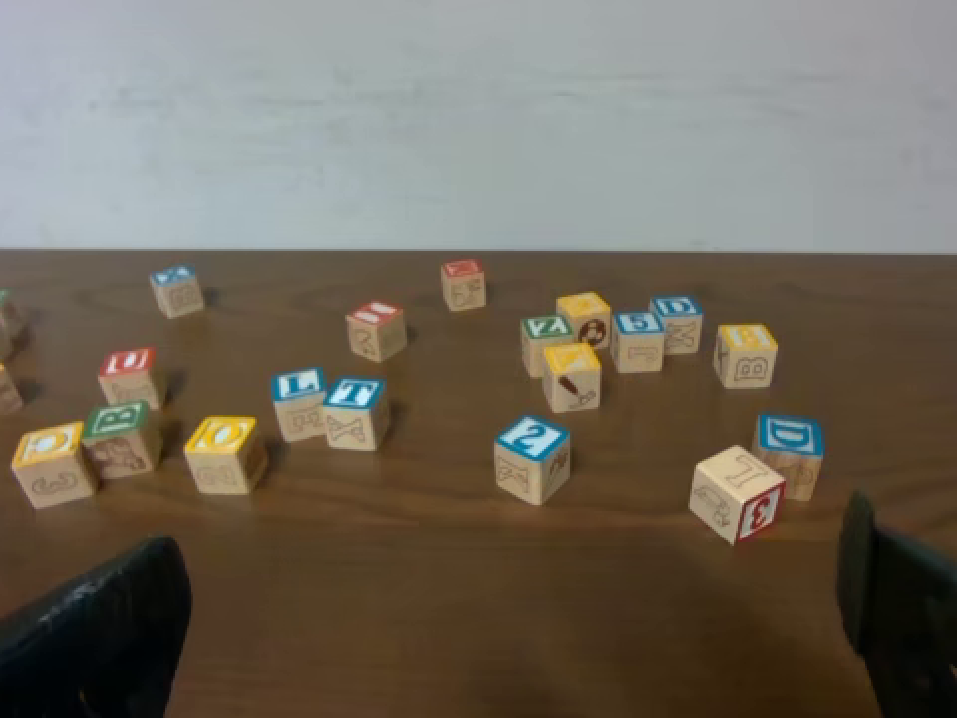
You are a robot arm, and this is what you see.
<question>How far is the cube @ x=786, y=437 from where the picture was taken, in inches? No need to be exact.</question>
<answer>Looking through the camera, the cube @ x=786, y=437 is about 13 inches away.</answer>
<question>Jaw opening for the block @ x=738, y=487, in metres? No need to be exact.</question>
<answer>The physical width of the block @ x=738, y=487 comes out to 0.05 metres.</answer>
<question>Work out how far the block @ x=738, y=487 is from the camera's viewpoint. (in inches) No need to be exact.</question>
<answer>In camera coordinates, the block @ x=738, y=487 has a depth of 12 inches.</answer>
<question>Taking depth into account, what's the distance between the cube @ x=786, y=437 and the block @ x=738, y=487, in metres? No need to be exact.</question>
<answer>distance from the cube @ x=786, y=437 to the block @ x=738, y=487 is roughly 0.05 metres</answer>
